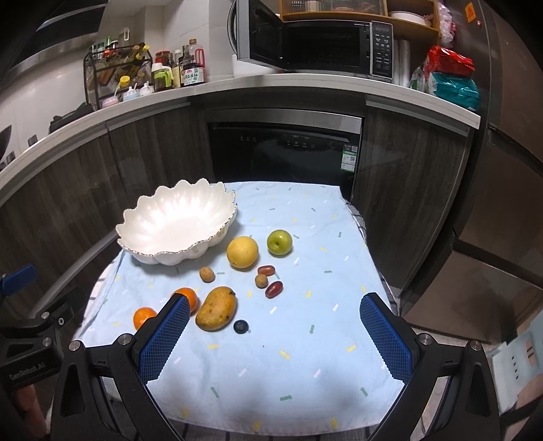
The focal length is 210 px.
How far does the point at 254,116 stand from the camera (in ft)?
2.056

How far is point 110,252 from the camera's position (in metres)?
0.555

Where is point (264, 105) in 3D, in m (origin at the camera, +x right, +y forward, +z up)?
(-0.030, 0.588, 0.416)

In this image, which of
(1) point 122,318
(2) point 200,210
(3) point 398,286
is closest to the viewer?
(1) point 122,318

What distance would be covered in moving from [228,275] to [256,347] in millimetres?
146

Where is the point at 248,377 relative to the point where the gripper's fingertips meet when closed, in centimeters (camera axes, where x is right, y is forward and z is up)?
(-3.4, 9.2, -14.6)

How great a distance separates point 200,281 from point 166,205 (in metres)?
0.262

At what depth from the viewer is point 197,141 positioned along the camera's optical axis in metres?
0.774

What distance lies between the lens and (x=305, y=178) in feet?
2.261

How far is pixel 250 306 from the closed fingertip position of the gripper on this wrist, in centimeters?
20.2

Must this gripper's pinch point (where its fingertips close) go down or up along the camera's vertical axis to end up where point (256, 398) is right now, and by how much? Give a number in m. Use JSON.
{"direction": "down", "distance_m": 0.165}

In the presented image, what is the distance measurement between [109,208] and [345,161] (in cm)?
76.2

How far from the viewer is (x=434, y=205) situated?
502 millimetres

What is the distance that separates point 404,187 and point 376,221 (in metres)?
0.160

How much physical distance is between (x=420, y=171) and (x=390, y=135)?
0.137 m

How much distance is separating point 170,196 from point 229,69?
75.9cm

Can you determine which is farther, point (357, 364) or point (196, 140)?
point (196, 140)

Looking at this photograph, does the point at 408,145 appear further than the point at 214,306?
Yes

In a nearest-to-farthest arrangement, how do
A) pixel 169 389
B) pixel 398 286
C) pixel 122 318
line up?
pixel 169 389 < pixel 122 318 < pixel 398 286

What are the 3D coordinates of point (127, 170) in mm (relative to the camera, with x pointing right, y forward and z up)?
(-479, 537, 207)

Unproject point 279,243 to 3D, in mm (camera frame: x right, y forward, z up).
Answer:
(10, 377, -17)

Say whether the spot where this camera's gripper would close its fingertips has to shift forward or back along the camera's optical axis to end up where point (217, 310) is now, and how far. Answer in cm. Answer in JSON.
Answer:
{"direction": "forward", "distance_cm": 14.4}

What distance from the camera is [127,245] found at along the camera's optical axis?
350 millimetres

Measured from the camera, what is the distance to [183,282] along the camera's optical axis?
34.8 cm

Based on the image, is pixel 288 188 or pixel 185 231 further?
pixel 288 188

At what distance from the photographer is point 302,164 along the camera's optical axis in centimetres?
66.2

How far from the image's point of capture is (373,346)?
241 millimetres
